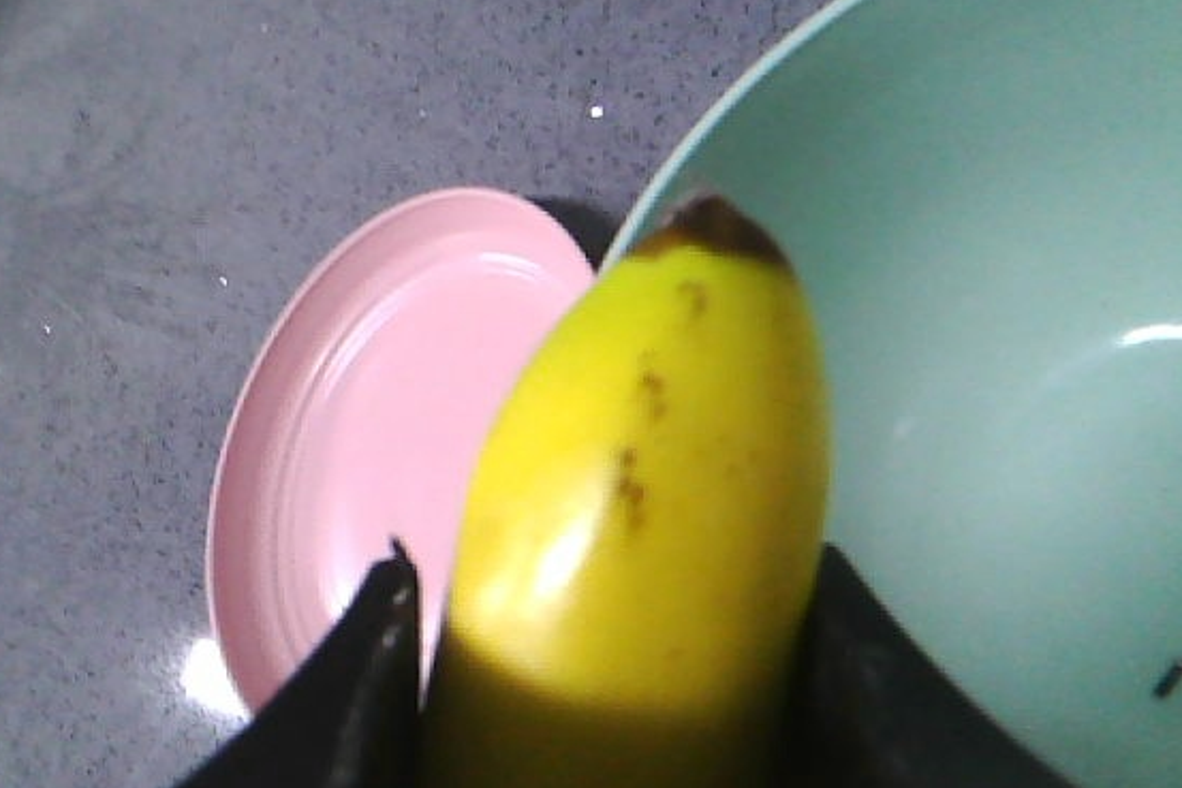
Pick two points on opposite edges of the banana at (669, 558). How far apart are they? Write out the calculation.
Real size ≈ 3.2 cm
Endpoints: (464, 516), (811, 587)
Size in pixels = √((811 − 464)² + (587 − 516)²) = 354 px
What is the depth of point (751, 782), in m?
0.07
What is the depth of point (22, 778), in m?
0.46
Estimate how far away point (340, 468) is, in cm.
39.7
